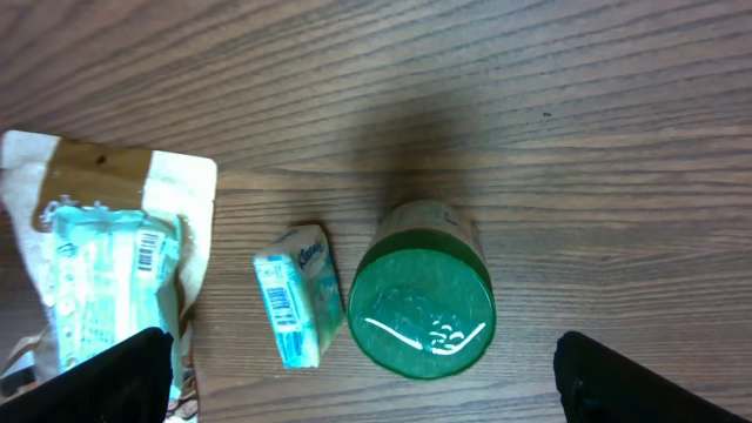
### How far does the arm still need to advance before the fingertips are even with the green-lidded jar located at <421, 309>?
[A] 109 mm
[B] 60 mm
B

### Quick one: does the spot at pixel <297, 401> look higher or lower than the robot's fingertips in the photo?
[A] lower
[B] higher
A

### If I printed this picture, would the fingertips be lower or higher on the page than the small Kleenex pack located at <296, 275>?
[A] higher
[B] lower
B

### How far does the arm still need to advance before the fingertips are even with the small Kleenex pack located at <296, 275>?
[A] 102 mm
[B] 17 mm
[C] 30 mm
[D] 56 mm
A

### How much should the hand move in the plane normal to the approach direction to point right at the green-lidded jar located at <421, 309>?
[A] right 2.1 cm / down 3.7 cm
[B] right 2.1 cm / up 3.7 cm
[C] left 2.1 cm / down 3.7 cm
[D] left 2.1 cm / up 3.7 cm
A

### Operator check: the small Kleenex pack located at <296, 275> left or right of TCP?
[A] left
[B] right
A

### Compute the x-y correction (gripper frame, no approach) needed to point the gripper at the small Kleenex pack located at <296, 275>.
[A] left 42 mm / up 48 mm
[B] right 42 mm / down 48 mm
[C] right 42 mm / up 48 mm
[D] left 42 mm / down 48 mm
D

